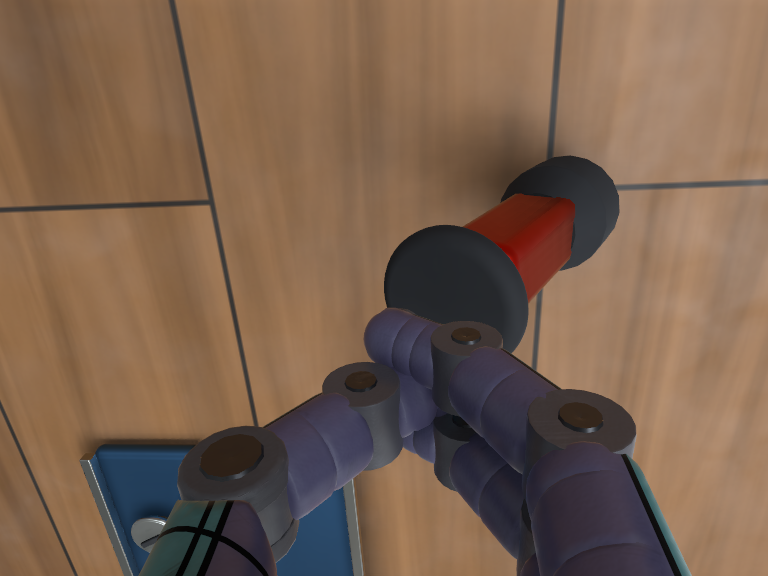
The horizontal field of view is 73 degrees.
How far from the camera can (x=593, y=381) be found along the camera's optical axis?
24.3cm

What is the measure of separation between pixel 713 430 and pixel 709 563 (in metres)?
0.094

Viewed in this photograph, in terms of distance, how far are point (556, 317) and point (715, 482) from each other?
129 mm

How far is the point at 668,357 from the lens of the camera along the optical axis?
0.234m

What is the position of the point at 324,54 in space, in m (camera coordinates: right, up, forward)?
(-0.022, 0.087, 0.193)

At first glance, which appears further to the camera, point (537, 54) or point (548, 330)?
point (548, 330)

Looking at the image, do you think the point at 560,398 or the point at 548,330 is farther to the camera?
the point at 548,330

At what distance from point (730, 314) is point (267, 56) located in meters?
0.220

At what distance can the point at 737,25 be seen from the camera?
7.04 inches

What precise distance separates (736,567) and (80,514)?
1.240 feet

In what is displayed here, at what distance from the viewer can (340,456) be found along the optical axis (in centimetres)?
7.1

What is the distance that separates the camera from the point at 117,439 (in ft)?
0.925

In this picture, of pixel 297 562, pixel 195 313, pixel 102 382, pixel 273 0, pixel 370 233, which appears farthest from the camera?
pixel 297 562

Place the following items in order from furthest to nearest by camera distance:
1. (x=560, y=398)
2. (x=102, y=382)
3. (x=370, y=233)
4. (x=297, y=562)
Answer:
(x=297, y=562)
(x=102, y=382)
(x=370, y=233)
(x=560, y=398)

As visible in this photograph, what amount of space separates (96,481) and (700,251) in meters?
0.313

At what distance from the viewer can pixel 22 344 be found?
0.854ft

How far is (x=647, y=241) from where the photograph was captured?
0.213m

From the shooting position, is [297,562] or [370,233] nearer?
[370,233]

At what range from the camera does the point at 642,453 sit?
10.15 inches

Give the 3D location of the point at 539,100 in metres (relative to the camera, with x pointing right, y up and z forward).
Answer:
(0.058, 0.070, 0.194)

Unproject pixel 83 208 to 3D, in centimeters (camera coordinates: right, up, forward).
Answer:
(-13.2, 3.5, 22.7)

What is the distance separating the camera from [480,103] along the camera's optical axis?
196 millimetres

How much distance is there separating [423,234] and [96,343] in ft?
0.693
